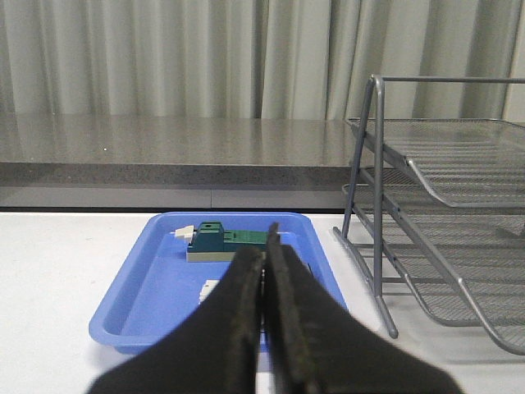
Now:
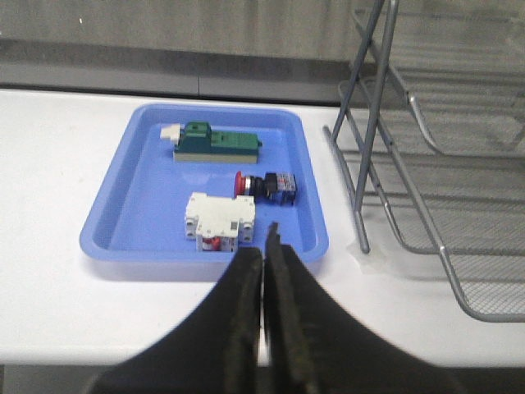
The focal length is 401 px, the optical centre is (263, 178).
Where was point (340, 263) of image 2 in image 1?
hidden
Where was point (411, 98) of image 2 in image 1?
[409, 161]
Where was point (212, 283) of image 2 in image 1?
hidden
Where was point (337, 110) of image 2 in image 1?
[344, 215]
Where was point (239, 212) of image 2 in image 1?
hidden
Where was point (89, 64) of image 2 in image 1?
[109, 184]
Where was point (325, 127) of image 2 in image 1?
[335, 228]
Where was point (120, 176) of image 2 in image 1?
[134, 271]
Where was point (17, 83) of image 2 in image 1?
[40, 205]
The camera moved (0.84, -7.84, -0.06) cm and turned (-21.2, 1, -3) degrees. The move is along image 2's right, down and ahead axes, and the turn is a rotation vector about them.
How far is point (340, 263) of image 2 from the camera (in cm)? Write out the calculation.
Same point in image 1: hidden, so can't triangulate
Depth ≈ 45.9 cm
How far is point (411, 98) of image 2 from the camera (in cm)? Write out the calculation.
Same point in image 1: (409, 161)
Lens distortion: small
Corrected for the turn = (409, 161) rotated by (21.2, -1, 3) degrees = (418, 12)
Parallax in y = 12 - 98 = -86 px
Pixels from centre = 12 - 178 = -166 px
Depth = (focal length * move down - pixels from centre * move ahead) / parallax = (401 * (-7.84) - (-166) * (-0.06)) / (-86) = (-3143.84 - 9.96) / (-86) = -3153.8 / (-86) = 36.7 cm
